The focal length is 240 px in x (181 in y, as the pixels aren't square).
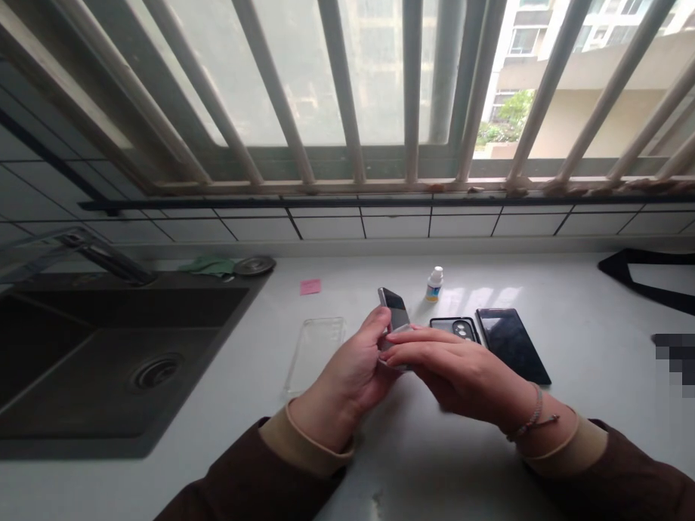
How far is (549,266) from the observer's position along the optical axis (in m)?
0.470

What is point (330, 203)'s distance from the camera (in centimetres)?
52.2

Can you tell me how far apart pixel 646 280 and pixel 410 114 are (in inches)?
23.83

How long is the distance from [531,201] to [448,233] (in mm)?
189

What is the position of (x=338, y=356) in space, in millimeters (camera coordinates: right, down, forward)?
(-8, 141, 271)

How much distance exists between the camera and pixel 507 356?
319 millimetres

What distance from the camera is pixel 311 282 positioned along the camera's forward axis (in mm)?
546

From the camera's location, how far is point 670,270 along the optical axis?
372mm

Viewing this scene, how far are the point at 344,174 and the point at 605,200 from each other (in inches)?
21.21

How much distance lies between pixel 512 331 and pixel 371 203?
1.358ft

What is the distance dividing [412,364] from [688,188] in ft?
2.259

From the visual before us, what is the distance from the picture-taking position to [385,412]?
306mm

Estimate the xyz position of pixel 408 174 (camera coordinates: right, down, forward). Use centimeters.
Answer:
(11.8, -22.1, 45.6)

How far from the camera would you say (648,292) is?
0.358 meters

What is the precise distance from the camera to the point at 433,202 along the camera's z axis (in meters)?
0.473

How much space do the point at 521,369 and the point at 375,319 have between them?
0.794 feet

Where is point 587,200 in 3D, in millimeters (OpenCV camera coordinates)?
(489, -167, 406)

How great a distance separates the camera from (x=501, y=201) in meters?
0.443
